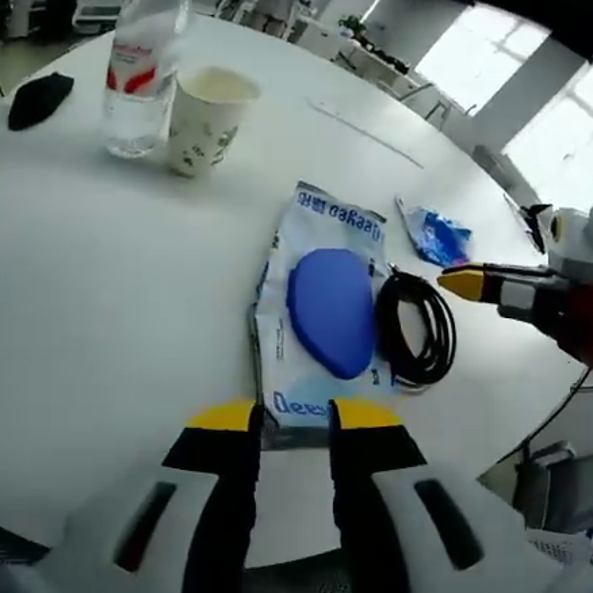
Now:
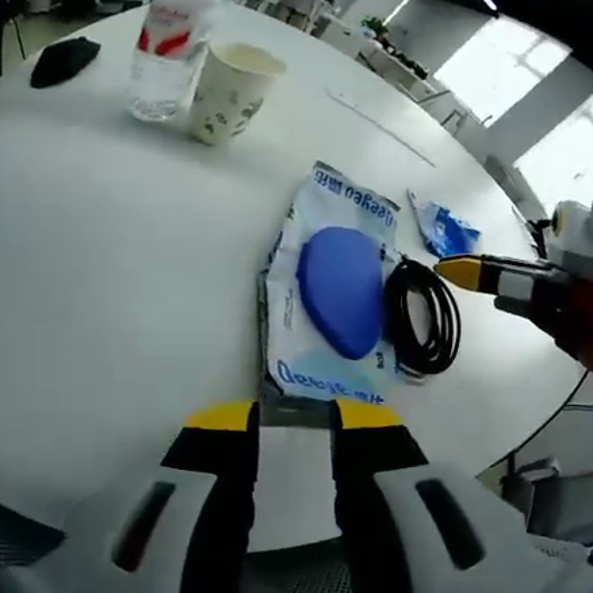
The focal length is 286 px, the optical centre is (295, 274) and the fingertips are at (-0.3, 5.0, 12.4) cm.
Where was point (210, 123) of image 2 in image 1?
[188, 157]
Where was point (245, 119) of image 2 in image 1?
[222, 148]
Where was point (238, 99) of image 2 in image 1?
[213, 130]
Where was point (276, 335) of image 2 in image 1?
[269, 367]
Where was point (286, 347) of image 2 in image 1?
[280, 378]
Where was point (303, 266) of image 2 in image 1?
[292, 292]
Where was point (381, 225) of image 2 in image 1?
[368, 240]
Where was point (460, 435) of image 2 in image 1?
[461, 434]
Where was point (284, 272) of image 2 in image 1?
[273, 304]
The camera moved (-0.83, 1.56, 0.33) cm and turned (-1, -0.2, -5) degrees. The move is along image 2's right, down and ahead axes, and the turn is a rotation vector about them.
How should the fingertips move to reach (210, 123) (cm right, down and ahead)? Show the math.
Match in image 1: (188, 157)
Lens distortion: too large to triangulate
Depth by eye ~ 19.9 cm
Right of the camera ~ -6.8 cm
Down from the camera ~ -12.0 cm
From the fingertips = (right, down, depth) - fingertips = (-6.8, -12.0, 19.9) - (-0.3, 5.0, 12.4) = (-6.5, -17.0, 7.5) cm
Between the fingers? no
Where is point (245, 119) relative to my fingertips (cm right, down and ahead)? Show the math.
Match in image 1: (222, 148)
Lens distortion: too large to triangulate
Depth by eye ~ 20.8 cm
Right of the camera ~ -4.1 cm
Down from the camera ~ -12.7 cm
From the fingertips = (right, down, depth) - fingertips = (-4.1, -12.7, 20.8) - (-0.3, 5.0, 12.4) = (-3.8, -17.7, 8.4) cm
Between the fingers? no
